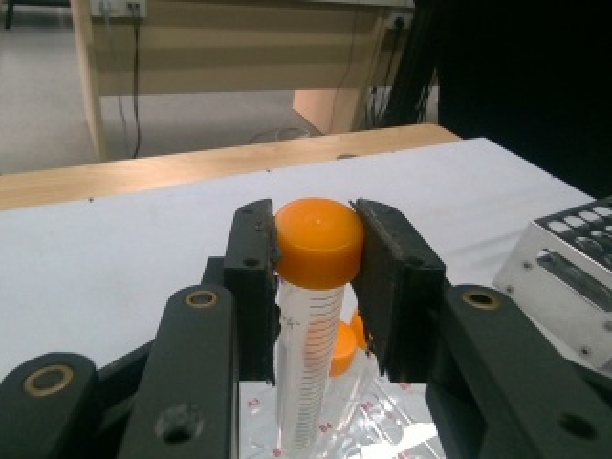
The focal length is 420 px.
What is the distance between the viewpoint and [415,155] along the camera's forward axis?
0.596 meters

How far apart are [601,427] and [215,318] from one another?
0.167 feet

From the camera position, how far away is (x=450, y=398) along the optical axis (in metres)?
0.075

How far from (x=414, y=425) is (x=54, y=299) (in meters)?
0.263

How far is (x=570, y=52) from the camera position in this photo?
3.721 ft

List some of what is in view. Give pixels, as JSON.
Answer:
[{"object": "rack", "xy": [364, 425]}]

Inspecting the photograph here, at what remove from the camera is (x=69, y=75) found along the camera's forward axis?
2395mm

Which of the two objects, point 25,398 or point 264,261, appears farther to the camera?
point 264,261

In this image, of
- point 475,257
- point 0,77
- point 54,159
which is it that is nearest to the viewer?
point 475,257

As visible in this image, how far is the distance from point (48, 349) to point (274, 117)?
220.3cm

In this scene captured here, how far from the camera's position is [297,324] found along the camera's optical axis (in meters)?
0.107

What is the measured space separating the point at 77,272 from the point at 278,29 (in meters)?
1.483

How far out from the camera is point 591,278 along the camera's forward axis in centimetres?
33.6

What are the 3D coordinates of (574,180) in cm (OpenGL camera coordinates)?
(72.6, 13.2, -118.6)

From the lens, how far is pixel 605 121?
3.573ft

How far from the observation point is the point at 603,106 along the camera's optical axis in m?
1.086

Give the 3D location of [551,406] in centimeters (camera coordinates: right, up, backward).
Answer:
(2.9, -2.1, -5.2)

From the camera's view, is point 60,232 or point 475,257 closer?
point 60,232
